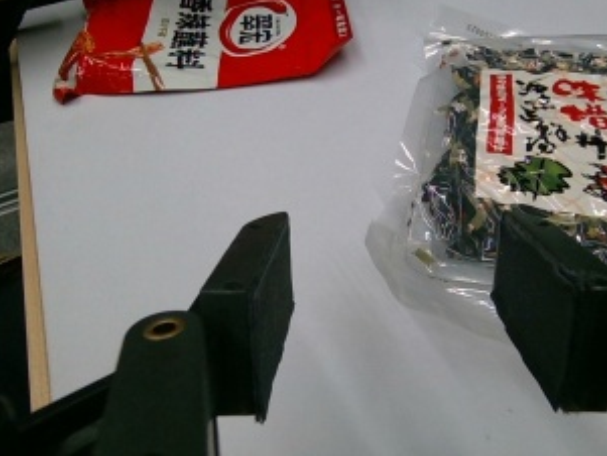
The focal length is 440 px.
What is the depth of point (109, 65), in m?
0.306
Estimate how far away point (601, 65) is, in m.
0.283
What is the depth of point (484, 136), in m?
0.238
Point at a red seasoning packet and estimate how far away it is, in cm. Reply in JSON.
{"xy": [257, 33], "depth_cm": 34.9}
